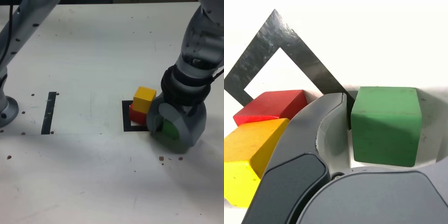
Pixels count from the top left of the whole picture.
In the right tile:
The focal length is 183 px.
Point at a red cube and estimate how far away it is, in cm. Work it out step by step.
Location: (271, 104)
Opposite edges: (239, 110), (306, 101)
Apparent size = sqrt((306 - 239)^2 + (110 - 101)^2) = 68 px
True size: about 5.1 cm
Depth = focal length * true size / apparent size = 183 * 5.1 / 68 = 13.7 cm
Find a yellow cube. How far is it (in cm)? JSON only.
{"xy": [239, 156], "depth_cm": 9.2}
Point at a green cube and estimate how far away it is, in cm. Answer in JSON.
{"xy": [386, 125], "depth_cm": 10.6}
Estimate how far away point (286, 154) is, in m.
0.08
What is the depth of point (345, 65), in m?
0.13
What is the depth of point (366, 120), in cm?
10.7
